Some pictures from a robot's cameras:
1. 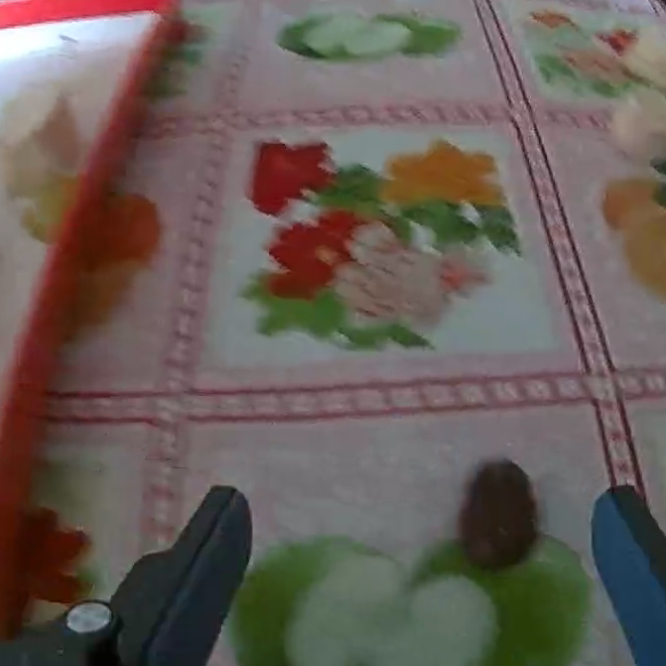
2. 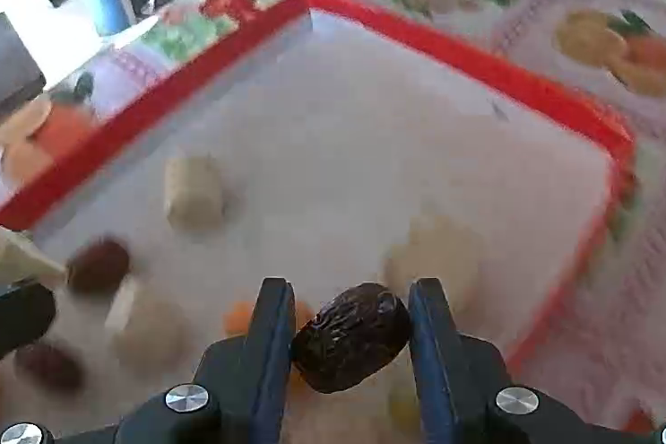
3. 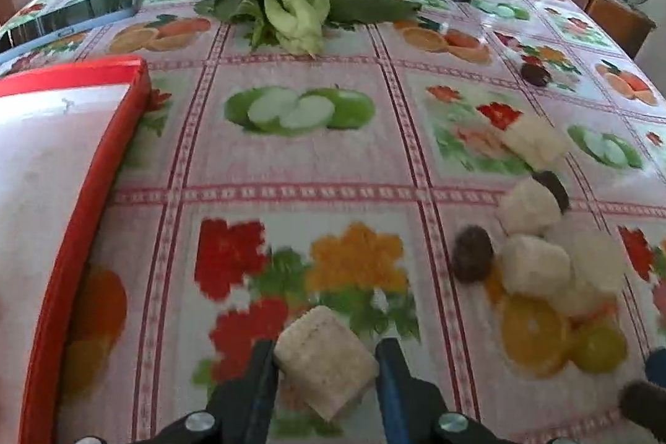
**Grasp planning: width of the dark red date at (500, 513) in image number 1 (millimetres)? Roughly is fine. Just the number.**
20

